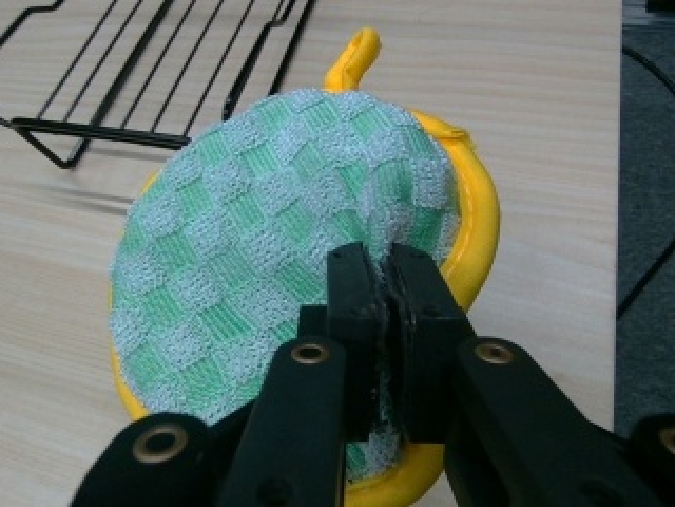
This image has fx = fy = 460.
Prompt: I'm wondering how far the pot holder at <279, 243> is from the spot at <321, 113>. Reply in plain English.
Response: Straight-line distance, the spot at <321, 113> to the pot holder at <279, 243>: 4.7 cm.

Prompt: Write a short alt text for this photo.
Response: Robot gripper pinching a round cloth pad above a table

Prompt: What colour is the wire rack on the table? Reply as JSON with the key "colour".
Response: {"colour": "black"}

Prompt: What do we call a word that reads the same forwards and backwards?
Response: A word that reads the same in both directions is called a palindrome.

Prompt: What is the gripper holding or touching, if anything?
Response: A round, padded cloth pad

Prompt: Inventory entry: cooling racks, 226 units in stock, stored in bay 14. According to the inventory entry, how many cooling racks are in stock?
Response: 226 units

